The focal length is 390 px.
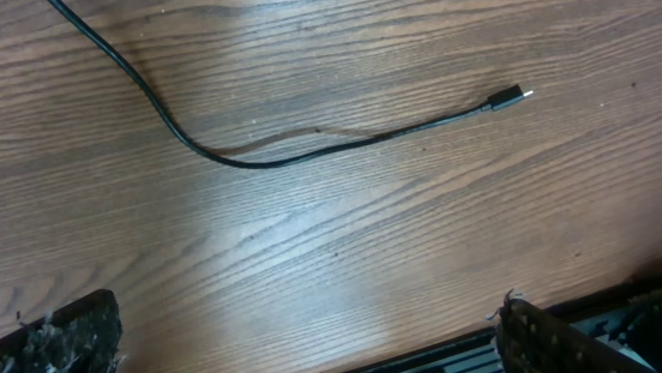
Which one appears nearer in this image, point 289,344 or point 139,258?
point 139,258

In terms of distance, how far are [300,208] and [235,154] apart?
68 millimetres

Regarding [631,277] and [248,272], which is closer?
[248,272]

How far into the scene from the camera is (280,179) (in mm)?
293

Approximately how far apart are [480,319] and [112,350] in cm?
40.6

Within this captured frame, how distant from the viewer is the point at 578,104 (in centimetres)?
32.5

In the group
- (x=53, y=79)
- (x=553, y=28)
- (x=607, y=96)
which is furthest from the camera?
(x=607, y=96)

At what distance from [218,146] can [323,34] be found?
10.5 centimetres

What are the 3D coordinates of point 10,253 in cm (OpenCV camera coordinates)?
(-23.2, 4.9, 27.1)

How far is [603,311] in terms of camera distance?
1.397 ft

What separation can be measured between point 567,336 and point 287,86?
8.80 inches

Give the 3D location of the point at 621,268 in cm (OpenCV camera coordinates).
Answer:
(31.7, 8.9, 43.7)

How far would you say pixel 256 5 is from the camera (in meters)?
0.236

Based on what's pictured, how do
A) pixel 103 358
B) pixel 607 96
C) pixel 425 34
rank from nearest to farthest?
pixel 103 358
pixel 425 34
pixel 607 96

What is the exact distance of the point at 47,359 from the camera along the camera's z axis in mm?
69

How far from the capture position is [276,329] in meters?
0.363

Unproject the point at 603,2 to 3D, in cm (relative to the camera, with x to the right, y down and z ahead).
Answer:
(20.0, -13.5, 28.9)

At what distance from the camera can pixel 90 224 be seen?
0.275m

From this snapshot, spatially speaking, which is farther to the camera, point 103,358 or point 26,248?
point 26,248

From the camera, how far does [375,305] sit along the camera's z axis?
1.238ft

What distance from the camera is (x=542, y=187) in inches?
14.05

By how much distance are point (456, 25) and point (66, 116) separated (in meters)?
0.266

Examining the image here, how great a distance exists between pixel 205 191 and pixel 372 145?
129 millimetres
